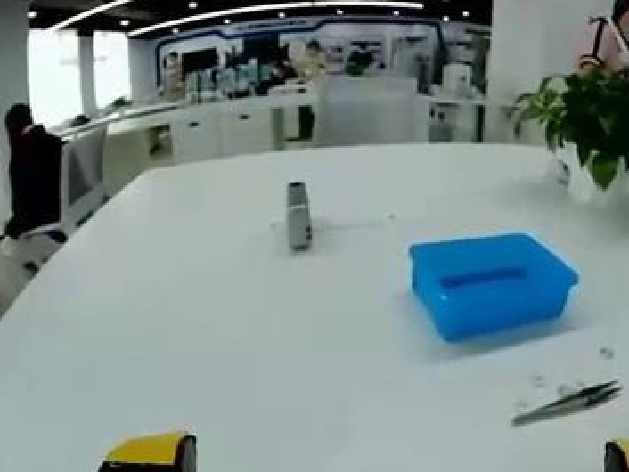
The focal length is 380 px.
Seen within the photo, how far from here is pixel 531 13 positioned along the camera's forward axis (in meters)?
2.272

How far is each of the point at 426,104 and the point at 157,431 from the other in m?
2.698

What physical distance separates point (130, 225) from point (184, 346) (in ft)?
1.433

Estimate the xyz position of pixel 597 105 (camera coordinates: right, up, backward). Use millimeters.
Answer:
(499, 255, -515)

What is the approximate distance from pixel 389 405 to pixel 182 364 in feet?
0.700

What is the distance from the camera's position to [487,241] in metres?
0.432

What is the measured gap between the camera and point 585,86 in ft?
1.803

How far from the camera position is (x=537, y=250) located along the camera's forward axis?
16.20 inches

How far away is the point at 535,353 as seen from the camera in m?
0.315

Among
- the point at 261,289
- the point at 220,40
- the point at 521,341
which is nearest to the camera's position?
the point at 521,341

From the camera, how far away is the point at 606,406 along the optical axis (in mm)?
234

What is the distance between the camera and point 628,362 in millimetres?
271

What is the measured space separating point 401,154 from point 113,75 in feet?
17.197

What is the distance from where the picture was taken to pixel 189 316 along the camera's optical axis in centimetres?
43.3

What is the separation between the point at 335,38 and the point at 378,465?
17.474ft

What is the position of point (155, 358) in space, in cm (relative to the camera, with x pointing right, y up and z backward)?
(-17.8, -12.6, -36.9)

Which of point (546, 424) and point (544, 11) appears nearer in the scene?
point (546, 424)

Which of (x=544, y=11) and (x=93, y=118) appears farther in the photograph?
(x=93, y=118)

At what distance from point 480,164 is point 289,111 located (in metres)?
2.203

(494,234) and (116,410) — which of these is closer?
(116,410)

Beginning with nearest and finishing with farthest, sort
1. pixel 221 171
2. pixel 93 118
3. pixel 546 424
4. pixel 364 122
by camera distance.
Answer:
pixel 546 424
pixel 221 171
pixel 364 122
pixel 93 118

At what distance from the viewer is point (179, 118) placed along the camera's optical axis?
256.7 cm

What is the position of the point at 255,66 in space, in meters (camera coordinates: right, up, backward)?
(-0.864, 2.198, -4.578)
